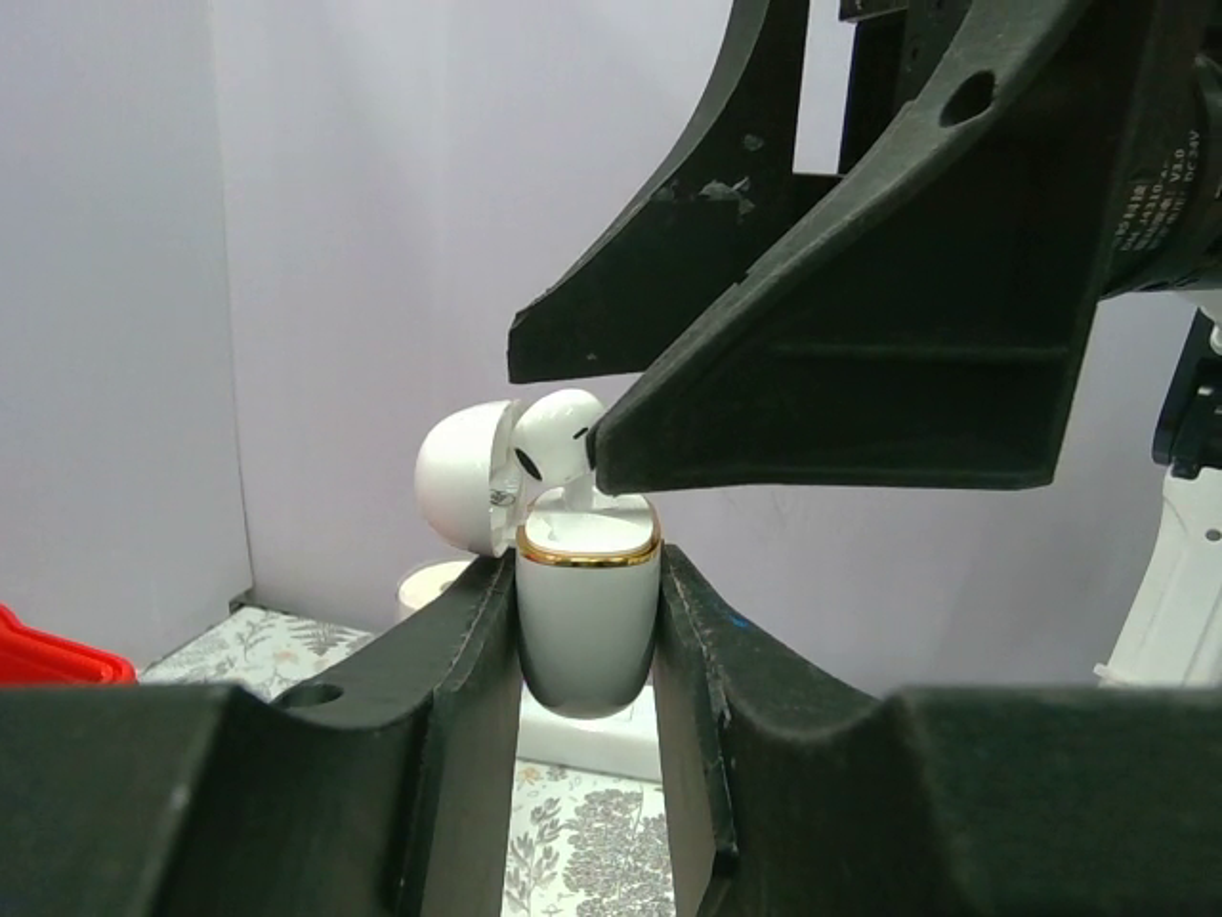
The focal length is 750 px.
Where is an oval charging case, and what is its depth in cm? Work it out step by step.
Pixel: (587, 562)
Endpoints: (474, 407), (642, 681)
Size in the image = √((642 − 474)² + (681 − 407)²) = 321 px
True size ≈ 5.0 cm
Depth = focal length × true size / size in the image = 750 × 5.0 / 321 = 11.7 cm
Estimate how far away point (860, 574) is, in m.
0.70
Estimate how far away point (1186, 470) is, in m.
0.41
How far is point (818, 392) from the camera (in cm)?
12.6
